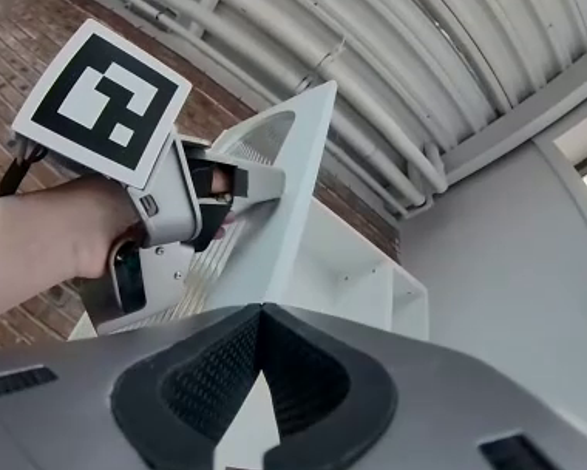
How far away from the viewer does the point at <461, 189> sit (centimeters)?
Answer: ~140.3 centimeters
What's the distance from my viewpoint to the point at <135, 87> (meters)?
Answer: ~0.079 meters
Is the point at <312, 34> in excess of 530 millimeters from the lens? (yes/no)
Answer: yes
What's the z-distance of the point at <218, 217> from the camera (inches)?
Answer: ~6.5 inches
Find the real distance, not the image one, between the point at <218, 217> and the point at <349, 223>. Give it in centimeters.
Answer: ~125.5 centimeters
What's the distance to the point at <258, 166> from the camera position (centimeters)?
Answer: ~16.4 centimeters
